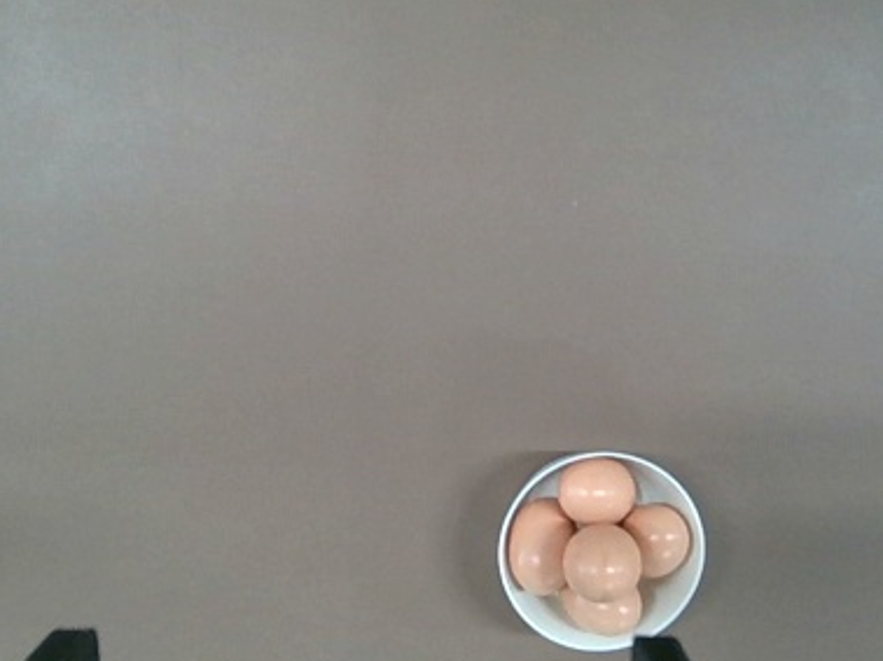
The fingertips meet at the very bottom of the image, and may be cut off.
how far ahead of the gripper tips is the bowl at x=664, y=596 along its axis 13.7 inches
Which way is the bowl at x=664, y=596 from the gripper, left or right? Right
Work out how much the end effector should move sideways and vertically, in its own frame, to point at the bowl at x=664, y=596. 5.9 inches to the right, 5.5 inches down
